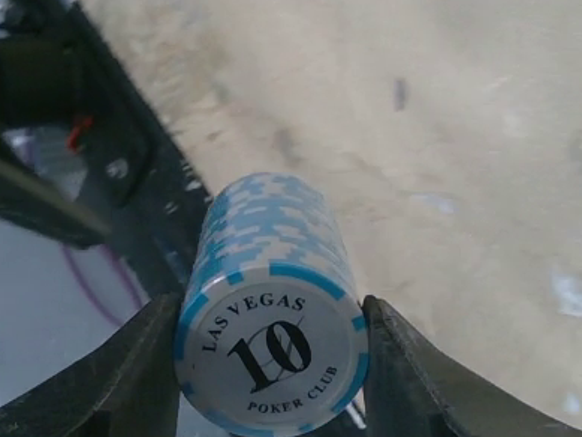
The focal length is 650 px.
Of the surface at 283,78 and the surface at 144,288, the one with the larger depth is the surface at 144,288.
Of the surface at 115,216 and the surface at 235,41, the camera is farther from the surface at 115,216.
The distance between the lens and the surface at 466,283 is 291mm.
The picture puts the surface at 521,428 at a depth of 75mm.
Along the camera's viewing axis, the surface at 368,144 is 311mm out.
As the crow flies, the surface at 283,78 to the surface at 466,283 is 140mm.
